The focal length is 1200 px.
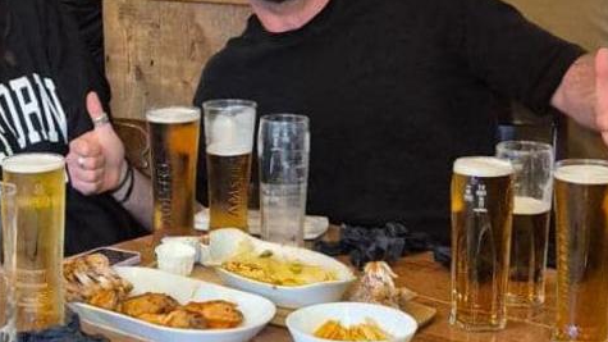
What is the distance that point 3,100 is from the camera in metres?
2.22

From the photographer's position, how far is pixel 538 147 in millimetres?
1552

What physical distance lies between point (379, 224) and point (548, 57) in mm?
447

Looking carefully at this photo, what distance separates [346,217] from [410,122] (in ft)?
0.71

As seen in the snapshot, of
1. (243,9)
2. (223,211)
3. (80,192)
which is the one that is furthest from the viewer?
(243,9)

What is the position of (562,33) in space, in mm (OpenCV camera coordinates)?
(596, -318, 2825)

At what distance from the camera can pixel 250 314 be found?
148 centimetres

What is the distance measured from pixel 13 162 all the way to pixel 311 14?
0.97m

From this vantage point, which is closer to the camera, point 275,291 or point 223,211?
point 275,291

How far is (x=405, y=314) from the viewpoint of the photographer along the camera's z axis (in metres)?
1.42

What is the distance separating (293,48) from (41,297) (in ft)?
3.20

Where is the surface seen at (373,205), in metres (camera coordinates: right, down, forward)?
(0.13, 0.06, 2.24)

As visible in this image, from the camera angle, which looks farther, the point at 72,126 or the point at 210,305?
the point at 72,126

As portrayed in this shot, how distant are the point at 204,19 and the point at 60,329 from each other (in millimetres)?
2067

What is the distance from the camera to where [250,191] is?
6.58ft

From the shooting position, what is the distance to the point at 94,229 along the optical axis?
2225mm

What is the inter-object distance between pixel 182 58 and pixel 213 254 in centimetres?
182

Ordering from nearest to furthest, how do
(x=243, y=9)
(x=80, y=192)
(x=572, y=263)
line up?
(x=572, y=263) < (x=80, y=192) < (x=243, y=9)

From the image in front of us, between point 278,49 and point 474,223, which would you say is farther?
point 278,49

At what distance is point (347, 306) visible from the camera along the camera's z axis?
146 centimetres

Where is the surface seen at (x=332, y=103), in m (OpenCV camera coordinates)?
(0.05, -0.13, 2.26)

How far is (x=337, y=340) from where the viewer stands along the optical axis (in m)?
1.37

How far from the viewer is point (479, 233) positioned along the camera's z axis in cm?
146
